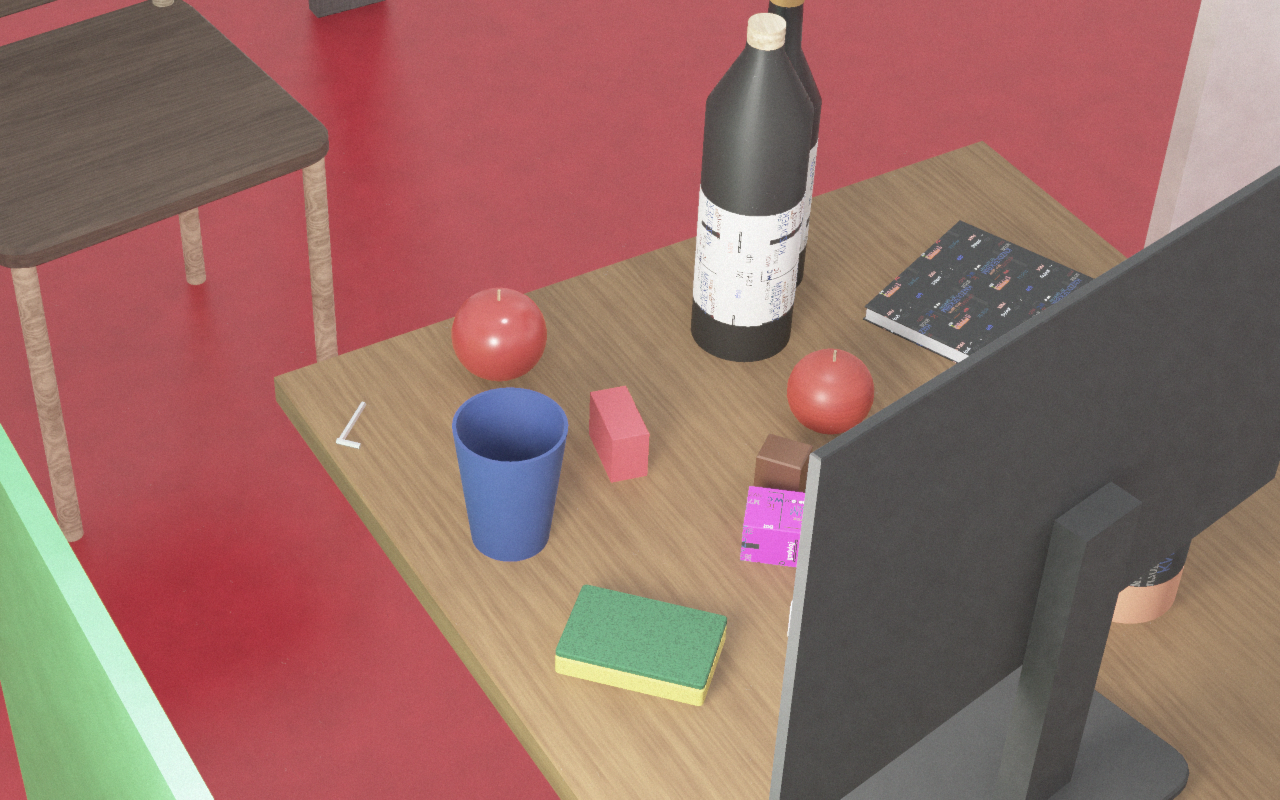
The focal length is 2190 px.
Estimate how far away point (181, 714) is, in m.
2.561
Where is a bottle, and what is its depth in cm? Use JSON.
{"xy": [751, 200], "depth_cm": 178.4}
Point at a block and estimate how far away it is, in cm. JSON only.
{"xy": [782, 464], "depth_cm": 172.7}
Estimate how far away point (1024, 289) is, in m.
1.964
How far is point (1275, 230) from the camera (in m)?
1.360
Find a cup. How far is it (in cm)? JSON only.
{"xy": [516, 488], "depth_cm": 163.8}
